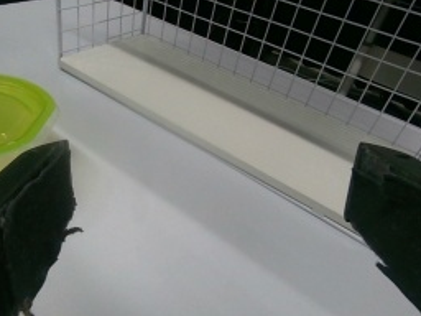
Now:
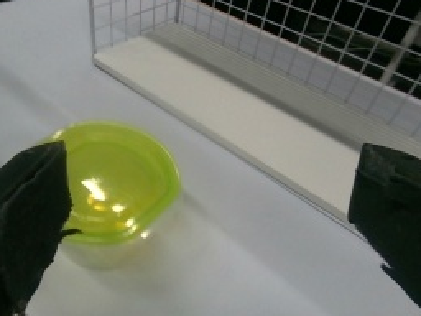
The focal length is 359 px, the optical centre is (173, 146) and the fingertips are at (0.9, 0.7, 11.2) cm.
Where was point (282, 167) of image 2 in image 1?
[253, 160]
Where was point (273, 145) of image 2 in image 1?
[243, 141]
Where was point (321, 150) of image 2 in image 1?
[288, 146]
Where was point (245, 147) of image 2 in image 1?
[216, 143]
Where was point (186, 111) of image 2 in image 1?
[156, 110]
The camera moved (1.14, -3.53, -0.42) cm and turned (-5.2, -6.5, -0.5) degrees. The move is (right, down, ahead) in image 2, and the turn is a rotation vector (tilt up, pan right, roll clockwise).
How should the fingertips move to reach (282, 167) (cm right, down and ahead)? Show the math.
Match in image 1: (253, 160)
Lens distortion: small
Corrected for the turn = (253, 160) rotated by (5.2, 6.5, 0.5) degrees = (297, 128)
Disparity in y = 128 − 167 = -39 px
Pixels from centre = 128 − 146 = -18 px
Depth = (focal length × move down − pixels from centre × move ahead) ÷ disparity = (359 × (-3.53) − (-18) × (-0.42)) ÷ (-39) = (-1267.27 − 7.56) ÷ (-39) = -1274.83 ÷ (-39) = 32.7 cm
Right of the camera = (x − centre x) × depth ÷ focal length = (282 − 173) × 32.7 ÷ 359 = 9.9 cm
Down from the camera = (y − centre y) × depth ÷ focal length = (167 − 146) × 32.7 ÷ 359 = 1.9 cm
Offset = (right, down, depth) − fingertips = (9.9, 1.9, 32.7) − (0.9, 0.7, 11.2) = (9.0, 1.2, 21.5) cm
Between the fingers? no
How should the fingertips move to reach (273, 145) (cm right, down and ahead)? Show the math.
Match in image 1: (243, 141)
Lens distortion: small
Corrected for the turn = (243, 141) rotated by (5.2, 6.5, 0.5) degrees = (287, 108)
Disparity in y = 108 − 145 = -37 px
Pixels from centre = 108 − 146 = -38 px
Depth = (focal length × move down − pixels from centre × move ahead) ÷ disparity = (359 × (-3.53) − (-38) × (-0.42)) ÷ (-37) = (-1267.27 − 15.96) ÷ (-37) = -1283.23 ÷ (-37) = 34.7 cm
Right of the camera = (x − centre x) × depth ÷ focal length = (273 − 173) × 34.7 ÷ 359 = 9.7 cm
Down from the camera = (y − centre y) × depth ÷ focal length = (145 − 146) × 34.7 ÷ 359 = -0.1 cm
Offset = (right, down, depth) − fingertips = (9.7, -0.1, 34.7) − (0.9, 0.7, 11.2) = (8.8, -0.8, 23.5) cm
Between the fingers? no
